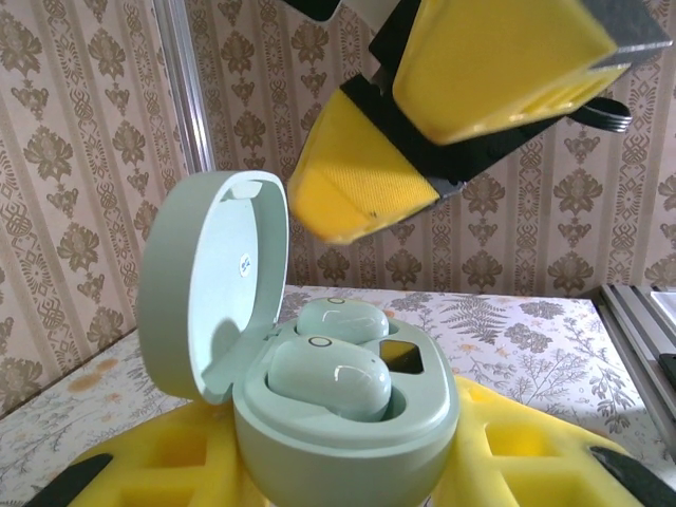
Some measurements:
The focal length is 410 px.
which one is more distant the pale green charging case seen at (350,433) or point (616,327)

point (616,327)

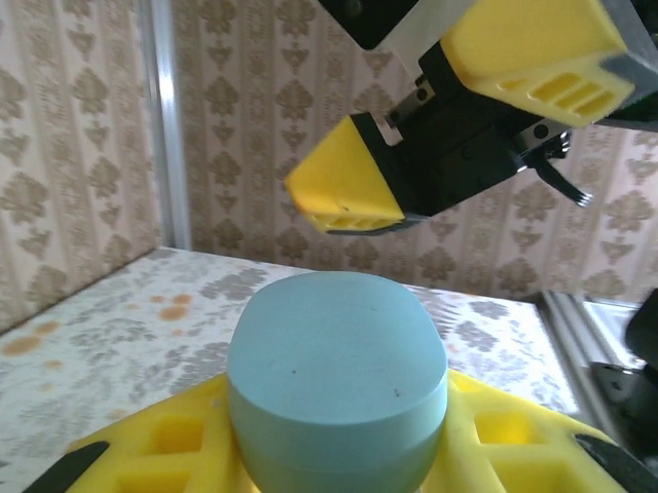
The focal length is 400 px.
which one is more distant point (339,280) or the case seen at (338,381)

point (339,280)

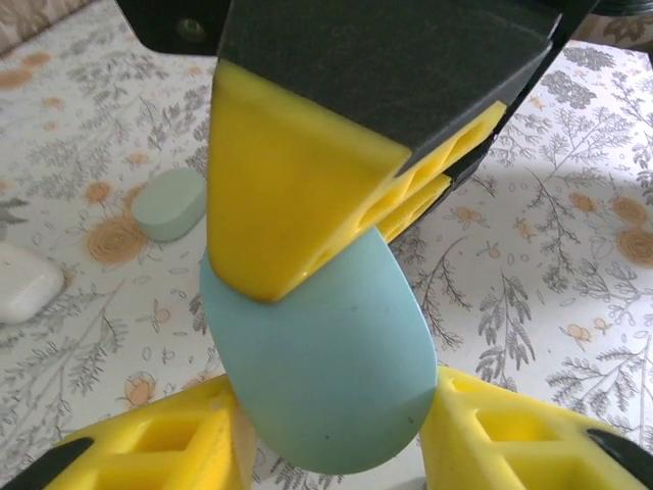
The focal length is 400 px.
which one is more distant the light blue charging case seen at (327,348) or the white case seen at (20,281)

the white case

